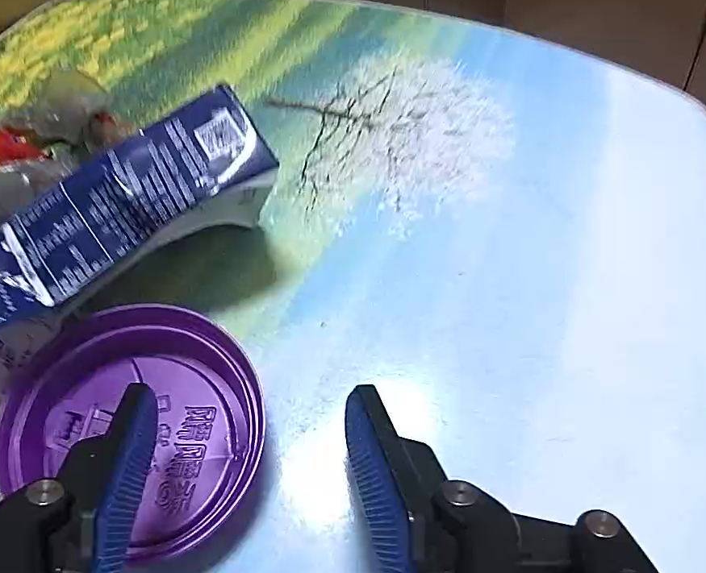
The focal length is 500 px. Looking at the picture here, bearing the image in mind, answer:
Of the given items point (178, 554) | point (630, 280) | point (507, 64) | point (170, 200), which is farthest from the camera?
point (507, 64)

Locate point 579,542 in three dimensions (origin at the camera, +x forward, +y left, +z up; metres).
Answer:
(0.074, -0.043, -0.045)

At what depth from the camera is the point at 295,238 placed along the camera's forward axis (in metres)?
0.190

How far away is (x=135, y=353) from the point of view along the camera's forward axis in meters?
0.154

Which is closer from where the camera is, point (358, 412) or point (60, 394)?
point (358, 412)

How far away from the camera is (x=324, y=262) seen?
183 mm

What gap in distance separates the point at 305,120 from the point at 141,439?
17.4 cm

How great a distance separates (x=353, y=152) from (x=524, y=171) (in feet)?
0.254

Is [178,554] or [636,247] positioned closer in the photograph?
[178,554]

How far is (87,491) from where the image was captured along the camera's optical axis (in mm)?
75

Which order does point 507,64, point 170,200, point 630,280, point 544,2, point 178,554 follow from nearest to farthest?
point 178,554 → point 170,200 → point 630,280 → point 507,64 → point 544,2

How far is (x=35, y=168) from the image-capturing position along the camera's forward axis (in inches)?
6.06

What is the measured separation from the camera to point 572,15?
879mm

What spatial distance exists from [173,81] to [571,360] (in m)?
0.249

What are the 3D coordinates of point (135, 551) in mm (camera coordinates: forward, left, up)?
(118, 58, -77)

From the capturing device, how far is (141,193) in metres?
0.140

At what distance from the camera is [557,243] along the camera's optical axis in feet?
0.614

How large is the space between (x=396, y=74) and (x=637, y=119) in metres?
0.138

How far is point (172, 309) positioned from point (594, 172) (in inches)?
7.49

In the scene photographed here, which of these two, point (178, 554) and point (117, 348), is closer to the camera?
point (178, 554)

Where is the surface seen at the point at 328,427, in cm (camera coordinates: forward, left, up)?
(14.8, 0.6, -4.3)

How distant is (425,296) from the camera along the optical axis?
175mm

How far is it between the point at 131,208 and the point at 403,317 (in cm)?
9.6
